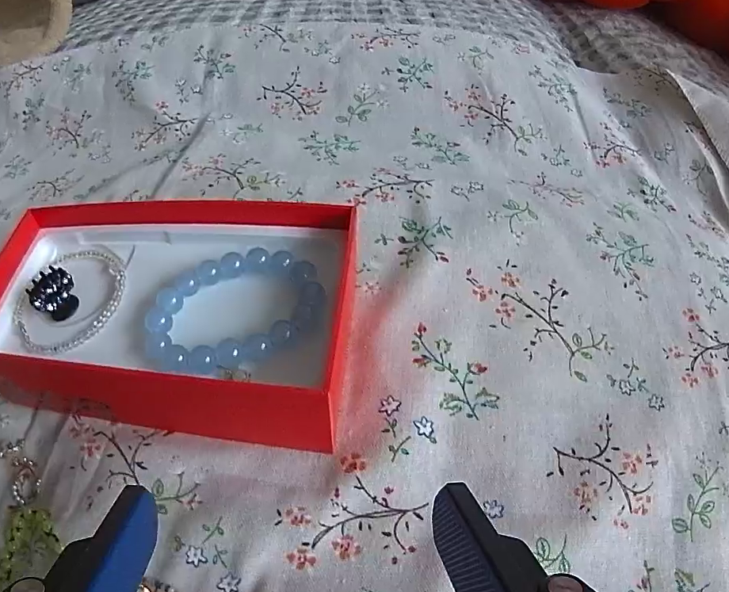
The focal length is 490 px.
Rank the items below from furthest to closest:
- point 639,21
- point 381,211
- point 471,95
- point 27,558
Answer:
point 639,21 → point 471,95 → point 381,211 → point 27,558

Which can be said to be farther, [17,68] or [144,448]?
[17,68]

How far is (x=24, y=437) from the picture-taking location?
20.1cm

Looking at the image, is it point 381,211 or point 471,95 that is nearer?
point 381,211

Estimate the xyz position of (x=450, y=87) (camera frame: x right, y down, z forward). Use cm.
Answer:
(7.5, -17.4, 37.7)

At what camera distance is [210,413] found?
0.177 m

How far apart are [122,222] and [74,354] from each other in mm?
73

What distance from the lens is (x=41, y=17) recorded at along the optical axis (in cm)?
43.1

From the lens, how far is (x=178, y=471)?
7.43 inches

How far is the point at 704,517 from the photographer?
0.173 metres

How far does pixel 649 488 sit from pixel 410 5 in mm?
492

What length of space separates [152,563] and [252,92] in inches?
14.22

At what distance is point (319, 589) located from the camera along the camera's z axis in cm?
16.2

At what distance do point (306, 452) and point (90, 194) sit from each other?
253 millimetres

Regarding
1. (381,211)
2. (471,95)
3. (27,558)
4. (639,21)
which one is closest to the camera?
(27,558)

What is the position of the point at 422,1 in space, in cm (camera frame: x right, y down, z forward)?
(7.7, -34.0, 48.9)

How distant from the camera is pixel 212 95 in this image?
1.271 feet

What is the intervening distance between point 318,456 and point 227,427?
41 millimetres

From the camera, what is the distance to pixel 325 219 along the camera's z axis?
0.217 m

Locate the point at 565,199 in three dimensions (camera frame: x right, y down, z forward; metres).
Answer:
(0.135, -0.067, 0.305)

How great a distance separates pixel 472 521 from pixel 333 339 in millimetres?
90

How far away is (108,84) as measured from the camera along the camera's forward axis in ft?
1.283

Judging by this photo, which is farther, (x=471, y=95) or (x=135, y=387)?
(x=471, y=95)
